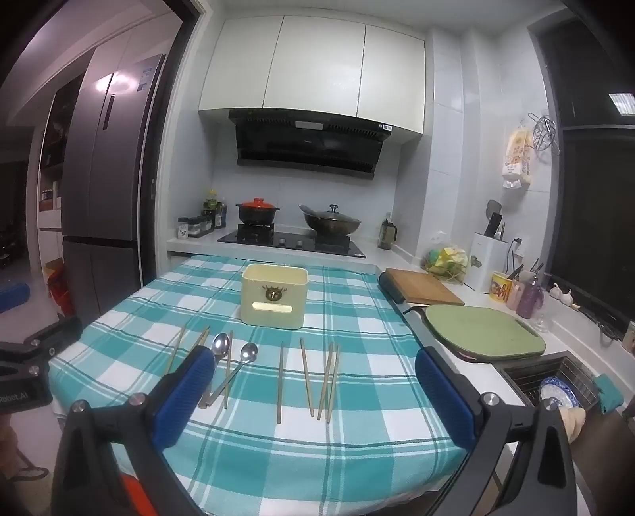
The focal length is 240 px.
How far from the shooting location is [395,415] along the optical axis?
35.3 cm

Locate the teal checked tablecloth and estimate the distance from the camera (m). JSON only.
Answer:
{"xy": [254, 457], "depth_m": 0.253}

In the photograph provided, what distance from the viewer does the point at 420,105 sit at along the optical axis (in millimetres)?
1018

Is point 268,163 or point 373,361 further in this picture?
point 268,163

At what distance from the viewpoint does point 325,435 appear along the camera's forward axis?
12.14 inches

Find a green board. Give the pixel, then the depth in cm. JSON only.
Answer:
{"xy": [486, 332], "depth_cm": 51.5}

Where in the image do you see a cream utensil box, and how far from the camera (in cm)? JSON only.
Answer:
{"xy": [275, 296], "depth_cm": 56.4}

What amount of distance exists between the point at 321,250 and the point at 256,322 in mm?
682

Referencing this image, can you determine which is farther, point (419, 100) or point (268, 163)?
point (268, 163)

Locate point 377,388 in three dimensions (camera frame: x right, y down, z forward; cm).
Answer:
(12.3, 21.9, 42.2)

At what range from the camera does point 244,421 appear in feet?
1.02

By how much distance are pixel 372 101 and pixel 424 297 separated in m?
1.04

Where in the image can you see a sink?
[527,382]

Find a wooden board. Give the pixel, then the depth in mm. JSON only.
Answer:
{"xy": [423, 291], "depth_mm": 755}

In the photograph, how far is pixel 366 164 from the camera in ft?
4.50

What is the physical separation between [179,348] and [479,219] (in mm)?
1248

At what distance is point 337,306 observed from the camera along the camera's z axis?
2.477 ft

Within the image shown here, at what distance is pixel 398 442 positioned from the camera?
29.5cm

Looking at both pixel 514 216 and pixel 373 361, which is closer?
pixel 373 361

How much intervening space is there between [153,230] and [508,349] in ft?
4.56

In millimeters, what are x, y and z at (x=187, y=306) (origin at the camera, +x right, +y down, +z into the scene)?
(-355, 90, 620)

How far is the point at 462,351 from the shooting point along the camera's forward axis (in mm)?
434
